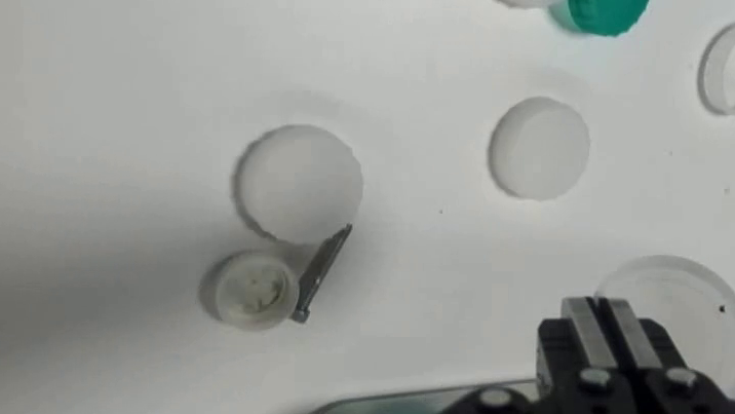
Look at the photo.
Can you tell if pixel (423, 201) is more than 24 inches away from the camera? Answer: No
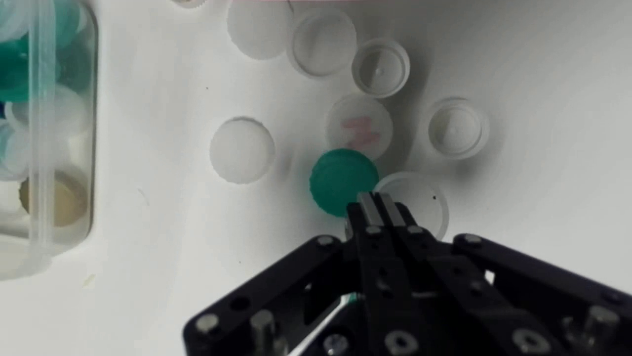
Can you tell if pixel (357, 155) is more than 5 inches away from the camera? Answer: Yes
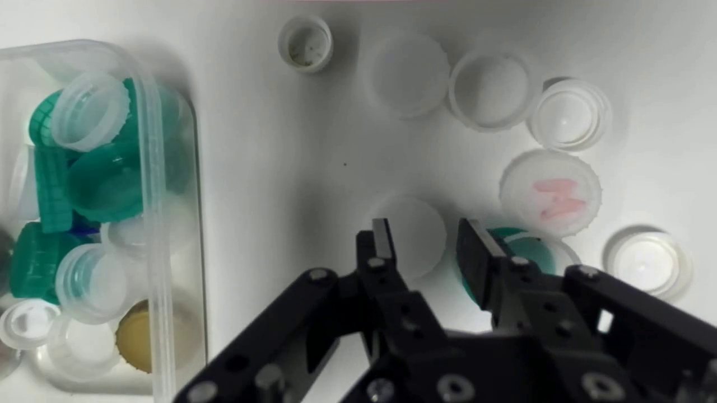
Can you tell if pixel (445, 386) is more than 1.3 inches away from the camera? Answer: Yes
